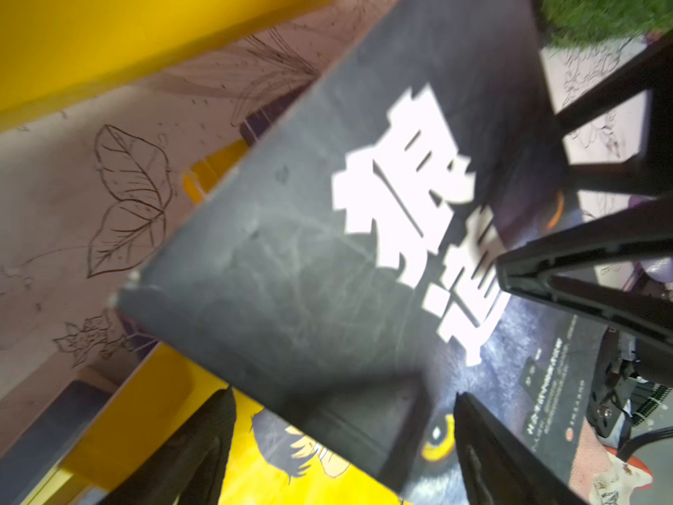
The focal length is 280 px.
Along the camera's viewing axis, the point at x=444, y=331 is 103 millimeters out.
By my estimate, the point at x=110, y=116 is 134 millimeters from the camera.
From the viewpoint of this photo, the point at x=202, y=430 is 77 millimeters away.
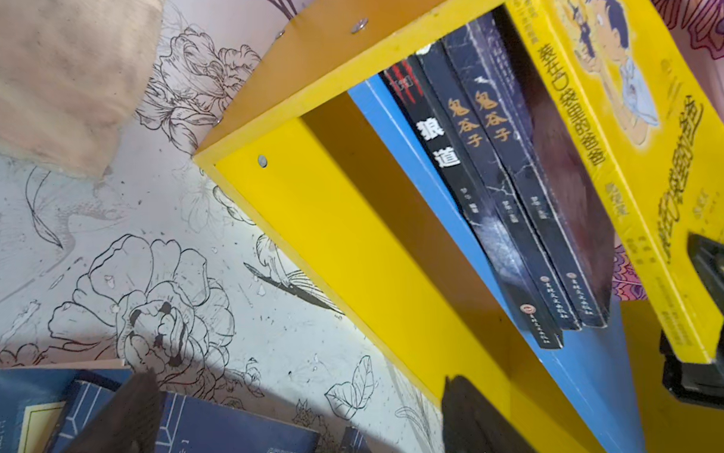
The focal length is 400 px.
Along the camera's viewing axis, the point at x=81, y=85 is 198 millimeters out.
By my estimate, the point at x=456, y=71 is 188 millimeters from the camera.
From the viewpoint of this photo, the point at x=553, y=166 is 231 millimeters away.
